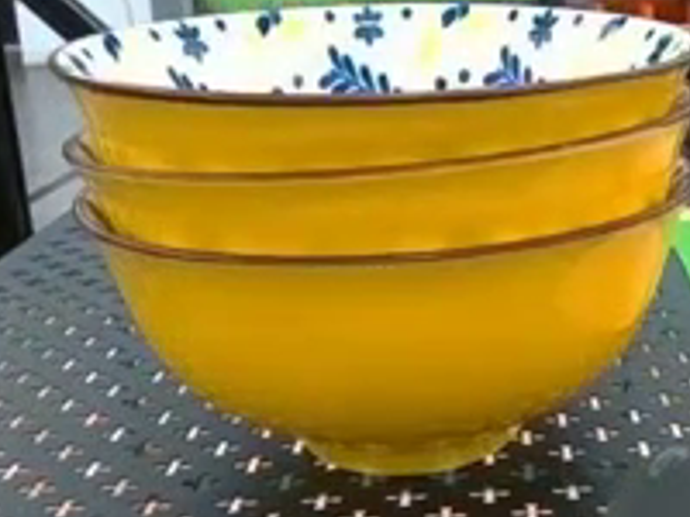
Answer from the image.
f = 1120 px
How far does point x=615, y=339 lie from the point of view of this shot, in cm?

20.8 cm.

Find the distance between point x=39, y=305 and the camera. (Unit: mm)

350 mm.

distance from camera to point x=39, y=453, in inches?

10.0 in.

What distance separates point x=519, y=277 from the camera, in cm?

18.4 cm.

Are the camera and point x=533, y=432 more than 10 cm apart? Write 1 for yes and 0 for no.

1

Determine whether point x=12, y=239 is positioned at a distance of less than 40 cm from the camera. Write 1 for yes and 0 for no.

0

